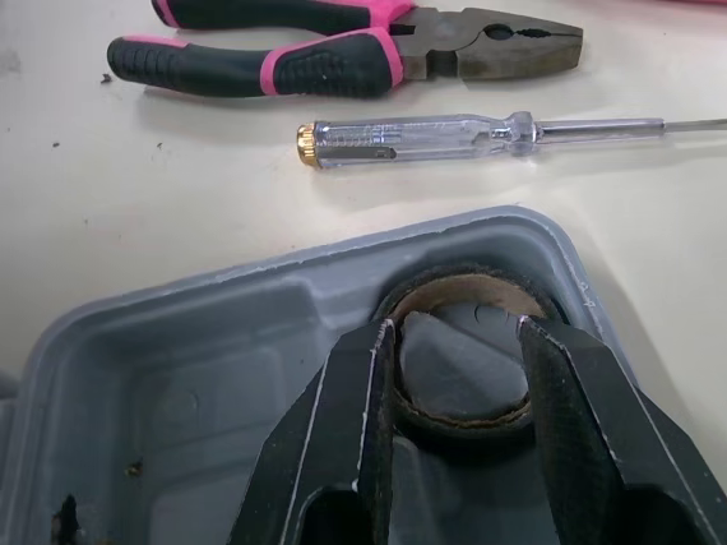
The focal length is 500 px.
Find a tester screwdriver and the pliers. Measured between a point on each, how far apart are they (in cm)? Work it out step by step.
Tester screwdriver: pixel (421, 132), depth ≈ 14.4 cm
Pliers: pixel (343, 65), depth ≈ 14.6 cm
Difference in the image plane ≈ 3.1 cm
Depth difference = 14.6 - 14.4 = 0.2 cm
Distance = sqrt(difference in the image plane^2 + depth difference^2) = sqrt(3.1^2 + 0.2^2) = 3.1 cm
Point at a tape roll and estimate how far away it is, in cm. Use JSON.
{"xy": [466, 289], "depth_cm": 11.0}
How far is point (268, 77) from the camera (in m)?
0.149
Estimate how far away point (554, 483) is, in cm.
7.6
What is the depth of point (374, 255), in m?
0.111
